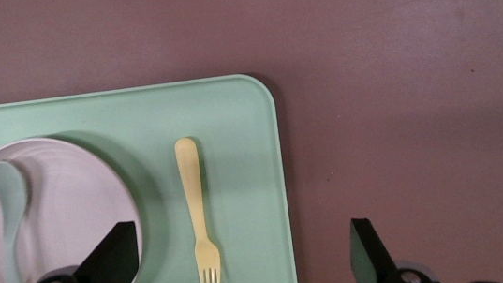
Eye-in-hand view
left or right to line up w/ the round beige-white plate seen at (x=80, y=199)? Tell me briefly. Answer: Looks like left.
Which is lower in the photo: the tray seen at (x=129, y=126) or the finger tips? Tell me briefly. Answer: The finger tips are lower in the photo.
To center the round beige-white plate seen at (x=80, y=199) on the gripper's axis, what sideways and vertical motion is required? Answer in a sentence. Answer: The gripper should go 181 mm to the left and 73 mm down.
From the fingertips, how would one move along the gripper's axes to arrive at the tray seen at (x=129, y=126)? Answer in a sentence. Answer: Head 125 mm to the left, 4 mm up and 198 mm forward.
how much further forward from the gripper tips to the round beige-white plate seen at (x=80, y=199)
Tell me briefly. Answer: Approximately 201 mm.
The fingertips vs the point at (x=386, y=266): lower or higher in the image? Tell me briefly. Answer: In the image, the fingertips appear higher than the point at (x=386, y=266).
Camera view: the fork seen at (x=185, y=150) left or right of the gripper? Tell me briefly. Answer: My answer: left.
